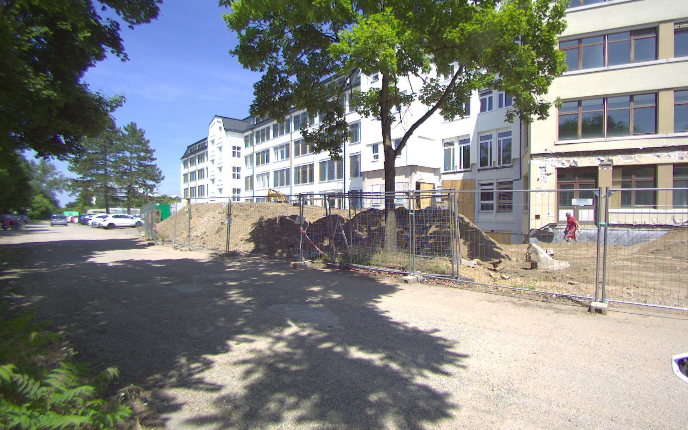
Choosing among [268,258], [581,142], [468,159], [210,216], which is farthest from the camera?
[468,159]

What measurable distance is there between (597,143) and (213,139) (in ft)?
213

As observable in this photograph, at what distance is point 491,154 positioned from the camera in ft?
101

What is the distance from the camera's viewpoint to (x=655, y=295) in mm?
6835

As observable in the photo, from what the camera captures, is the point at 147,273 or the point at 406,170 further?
the point at 406,170

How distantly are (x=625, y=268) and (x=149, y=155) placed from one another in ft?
223

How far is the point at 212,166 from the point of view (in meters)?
70.7

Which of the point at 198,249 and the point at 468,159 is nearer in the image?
the point at 198,249

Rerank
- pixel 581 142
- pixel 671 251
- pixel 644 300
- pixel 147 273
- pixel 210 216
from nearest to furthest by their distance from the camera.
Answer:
pixel 644 300 → pixel 147 273 → pixel 671 251 → pixel 210 216 → pixel 581 142

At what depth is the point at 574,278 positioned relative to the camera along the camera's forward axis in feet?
26.2

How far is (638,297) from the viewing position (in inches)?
258

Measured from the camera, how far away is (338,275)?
27.2ft

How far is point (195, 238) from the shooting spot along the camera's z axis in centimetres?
1611

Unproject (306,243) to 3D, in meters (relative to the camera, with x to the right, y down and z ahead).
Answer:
(-1.46, 0.92, 12.78)

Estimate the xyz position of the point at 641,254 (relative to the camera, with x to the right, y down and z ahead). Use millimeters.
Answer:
(11065, 1321, 13217)

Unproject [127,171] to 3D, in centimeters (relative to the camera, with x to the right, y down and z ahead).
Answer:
(-3504, -708, 5648)

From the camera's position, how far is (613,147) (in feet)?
71.4

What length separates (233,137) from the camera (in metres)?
68.1

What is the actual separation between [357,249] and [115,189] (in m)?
59.6

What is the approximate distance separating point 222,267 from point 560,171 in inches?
1100

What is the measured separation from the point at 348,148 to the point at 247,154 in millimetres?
29953

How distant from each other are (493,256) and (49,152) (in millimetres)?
18350
